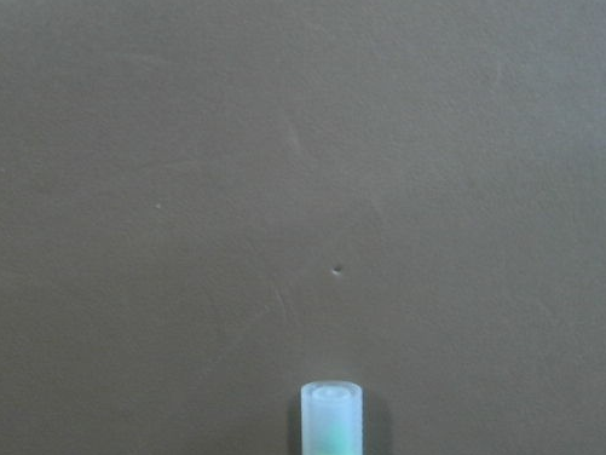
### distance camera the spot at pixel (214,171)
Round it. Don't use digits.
Fifteen centimetres.

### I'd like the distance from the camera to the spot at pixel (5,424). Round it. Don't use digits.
Fifteen centimetres.

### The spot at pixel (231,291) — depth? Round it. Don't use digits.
Fifteen centimetres.

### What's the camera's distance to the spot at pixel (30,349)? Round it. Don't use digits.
Fifteen centimetres.

